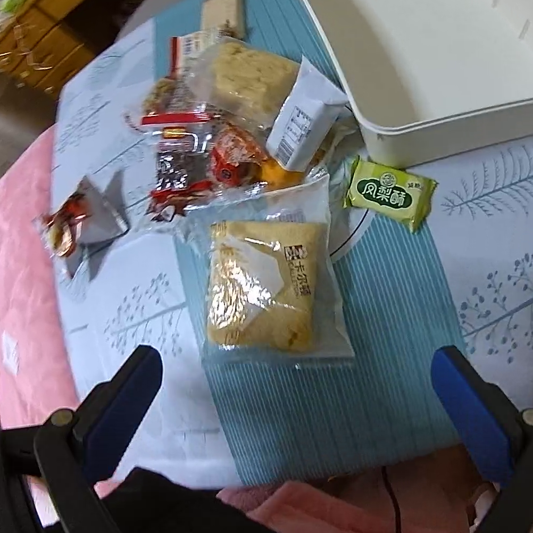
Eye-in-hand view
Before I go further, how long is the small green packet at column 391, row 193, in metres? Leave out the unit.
0.07
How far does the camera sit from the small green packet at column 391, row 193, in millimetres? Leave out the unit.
263
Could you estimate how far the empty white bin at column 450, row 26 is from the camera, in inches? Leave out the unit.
11
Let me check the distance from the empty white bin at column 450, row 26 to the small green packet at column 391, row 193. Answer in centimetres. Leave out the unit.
24
